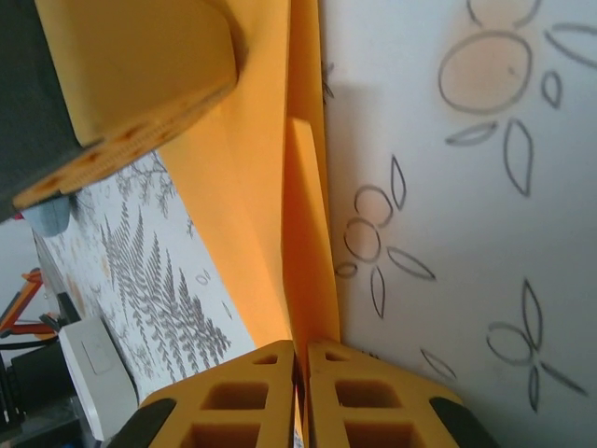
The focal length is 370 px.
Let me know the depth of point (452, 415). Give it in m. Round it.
0.06 meters
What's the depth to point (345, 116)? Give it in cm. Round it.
7 centimeters
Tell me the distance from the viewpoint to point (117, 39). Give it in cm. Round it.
7 centimeters
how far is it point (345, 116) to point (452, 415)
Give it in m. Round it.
0.06 meters
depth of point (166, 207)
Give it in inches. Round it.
6 inches
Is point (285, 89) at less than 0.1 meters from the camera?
yes
